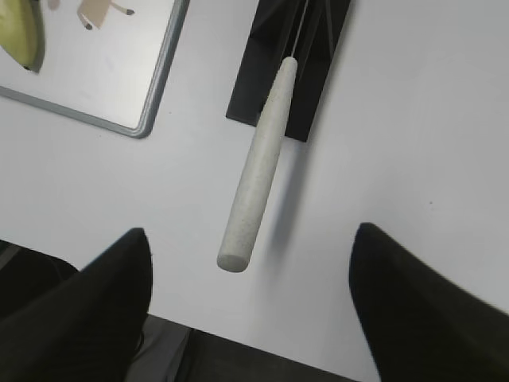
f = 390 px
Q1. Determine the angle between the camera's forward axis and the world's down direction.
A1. approximately 6 deg

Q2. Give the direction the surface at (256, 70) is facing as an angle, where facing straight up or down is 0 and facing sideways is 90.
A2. approximately 5 deg

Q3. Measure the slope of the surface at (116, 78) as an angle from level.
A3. approximately 1 deg

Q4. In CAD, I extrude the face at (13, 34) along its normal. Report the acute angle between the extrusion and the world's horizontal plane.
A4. approximately 67 deg

